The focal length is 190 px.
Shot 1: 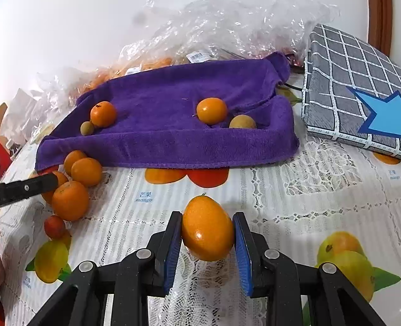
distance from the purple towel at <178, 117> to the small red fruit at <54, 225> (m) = 0.19
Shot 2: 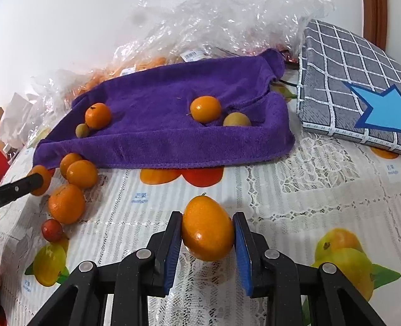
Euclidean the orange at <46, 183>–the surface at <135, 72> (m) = 0.29
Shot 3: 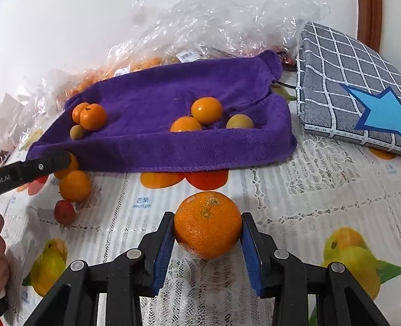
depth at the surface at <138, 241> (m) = 0.13
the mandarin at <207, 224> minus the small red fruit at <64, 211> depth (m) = -0.05
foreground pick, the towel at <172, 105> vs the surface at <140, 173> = surface at <140, 173>
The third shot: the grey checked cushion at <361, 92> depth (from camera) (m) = 0.19
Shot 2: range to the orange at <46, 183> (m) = 0.18
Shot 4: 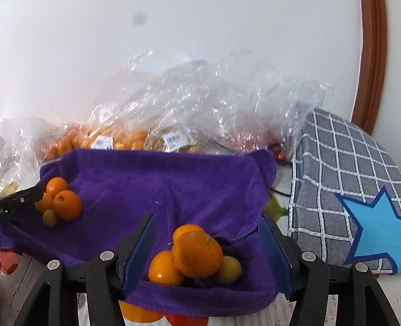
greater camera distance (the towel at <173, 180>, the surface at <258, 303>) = towel at <173, 180>
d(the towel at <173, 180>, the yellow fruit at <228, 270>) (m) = 0.17
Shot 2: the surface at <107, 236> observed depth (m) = 0.14
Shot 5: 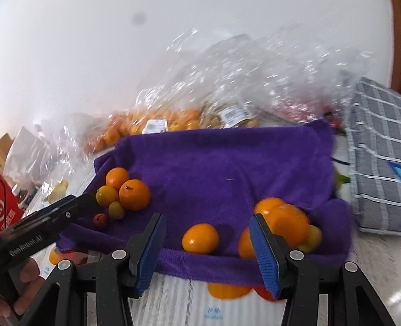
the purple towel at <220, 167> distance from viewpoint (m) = 0.28
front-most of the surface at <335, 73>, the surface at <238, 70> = surface at <335, 73>
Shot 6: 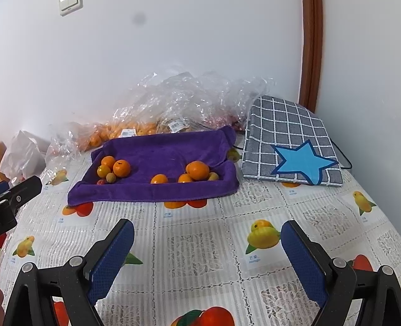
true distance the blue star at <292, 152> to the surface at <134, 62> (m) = 0.54
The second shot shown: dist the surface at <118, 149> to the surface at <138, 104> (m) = 0.14
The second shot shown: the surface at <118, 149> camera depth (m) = 0.18
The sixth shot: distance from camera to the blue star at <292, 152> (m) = 0.43
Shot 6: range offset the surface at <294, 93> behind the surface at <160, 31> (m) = 0.16
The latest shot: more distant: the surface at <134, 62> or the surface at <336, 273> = surface at <134, 62>
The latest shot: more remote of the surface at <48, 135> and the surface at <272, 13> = surface at <48, 135>
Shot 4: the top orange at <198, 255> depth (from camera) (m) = 0.13
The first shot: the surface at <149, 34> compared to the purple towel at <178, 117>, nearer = purple towel at <178, 117>
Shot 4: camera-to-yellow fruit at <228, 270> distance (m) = 0.14
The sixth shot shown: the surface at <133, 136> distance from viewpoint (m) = 0.53
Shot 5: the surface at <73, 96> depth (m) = 0.47
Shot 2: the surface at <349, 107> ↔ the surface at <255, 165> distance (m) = 0.14
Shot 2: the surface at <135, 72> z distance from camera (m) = 0.37
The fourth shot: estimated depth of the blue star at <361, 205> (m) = 0.19
